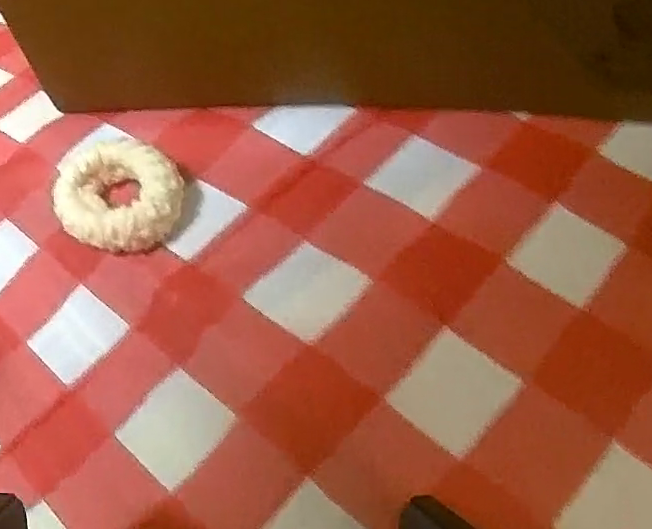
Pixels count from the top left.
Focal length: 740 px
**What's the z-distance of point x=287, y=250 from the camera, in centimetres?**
22.6 centimetres

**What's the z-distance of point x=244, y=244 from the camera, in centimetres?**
23.1 centimetres

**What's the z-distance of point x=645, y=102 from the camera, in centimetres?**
22.7 centimetres

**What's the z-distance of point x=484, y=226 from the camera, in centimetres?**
21.8 centimetres

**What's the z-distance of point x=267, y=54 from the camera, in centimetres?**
25.0 centimetres

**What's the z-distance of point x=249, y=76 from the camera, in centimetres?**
26.0 centimetres

